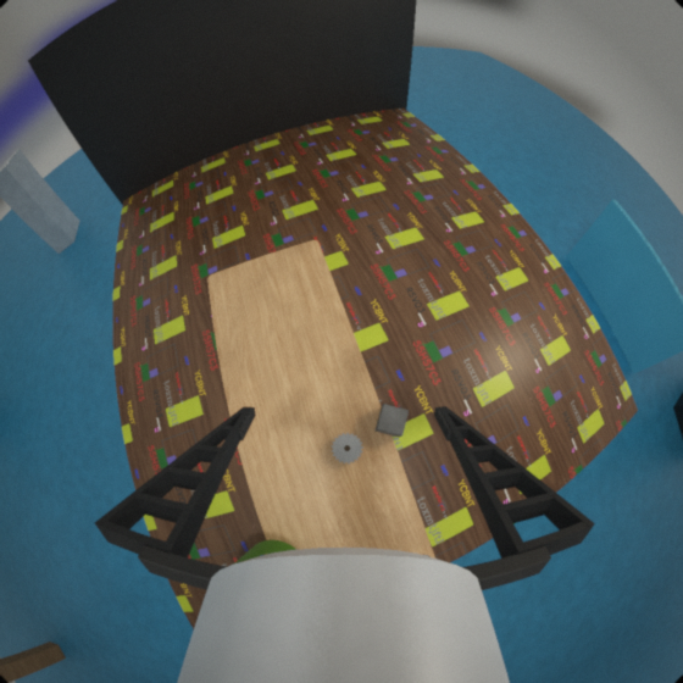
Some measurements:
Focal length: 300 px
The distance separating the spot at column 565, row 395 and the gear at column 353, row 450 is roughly 14.9 in.
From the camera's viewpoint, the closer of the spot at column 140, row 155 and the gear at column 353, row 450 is the gear at column 353, row 450.
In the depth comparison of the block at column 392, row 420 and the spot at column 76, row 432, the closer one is the block at column 392, row 420.
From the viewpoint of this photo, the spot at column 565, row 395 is 16.1 in away.
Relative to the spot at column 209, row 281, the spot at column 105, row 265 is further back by 34.5 in.
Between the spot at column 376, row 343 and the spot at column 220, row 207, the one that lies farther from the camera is the spot at column 220, row 207.
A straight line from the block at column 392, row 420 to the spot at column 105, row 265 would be 75.8 in long.
